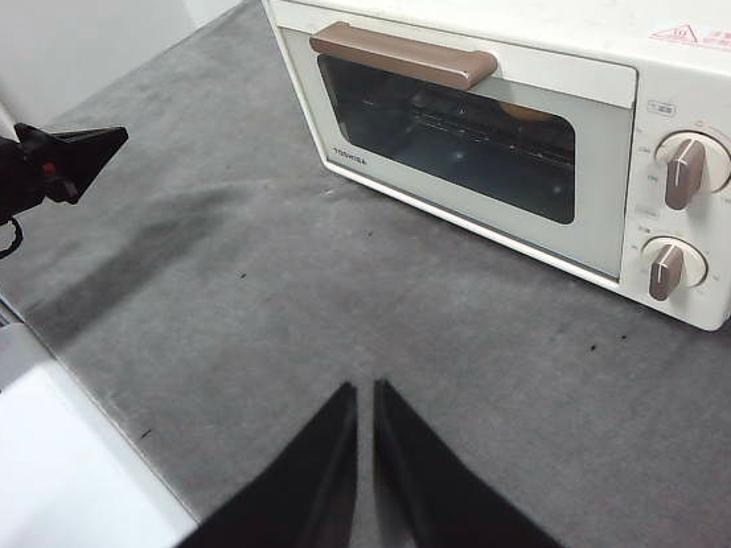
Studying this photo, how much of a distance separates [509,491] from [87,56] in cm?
151.6

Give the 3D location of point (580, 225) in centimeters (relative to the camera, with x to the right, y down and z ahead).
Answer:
(14.1, -3.2, 39.0)

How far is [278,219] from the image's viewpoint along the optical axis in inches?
22.93

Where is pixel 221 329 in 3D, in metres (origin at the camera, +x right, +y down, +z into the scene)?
(-0.121, 0.047, 0.503)

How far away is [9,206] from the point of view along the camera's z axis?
0.454 m

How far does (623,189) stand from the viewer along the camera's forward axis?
342 millimetres

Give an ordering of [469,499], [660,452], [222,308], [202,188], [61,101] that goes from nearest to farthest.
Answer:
[469,499]
[660,452]
[222,308]
[202,188]
[61,101]

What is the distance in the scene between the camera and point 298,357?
1.528 ft

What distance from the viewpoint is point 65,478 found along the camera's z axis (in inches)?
17.28

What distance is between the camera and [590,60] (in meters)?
0.299

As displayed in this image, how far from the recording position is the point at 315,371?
17.86 inches

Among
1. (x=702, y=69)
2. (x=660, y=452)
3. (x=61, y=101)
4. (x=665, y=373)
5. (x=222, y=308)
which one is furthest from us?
(x=61, y=101)

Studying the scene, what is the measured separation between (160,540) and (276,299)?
201mm

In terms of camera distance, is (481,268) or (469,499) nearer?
(469,499)

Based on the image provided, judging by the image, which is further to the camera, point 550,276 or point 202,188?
point 202,188

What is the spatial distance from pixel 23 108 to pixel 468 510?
165.7 cm

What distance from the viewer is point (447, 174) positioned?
467 millimetres

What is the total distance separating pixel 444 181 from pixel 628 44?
202mm

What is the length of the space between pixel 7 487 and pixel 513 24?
18.53 inches

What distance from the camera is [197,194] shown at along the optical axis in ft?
2.097

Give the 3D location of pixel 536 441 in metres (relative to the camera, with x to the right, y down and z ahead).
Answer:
(0.107, 0.106, 0.381)

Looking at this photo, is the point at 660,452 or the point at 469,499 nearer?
the point at 469,499

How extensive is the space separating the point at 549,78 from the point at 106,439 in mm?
398
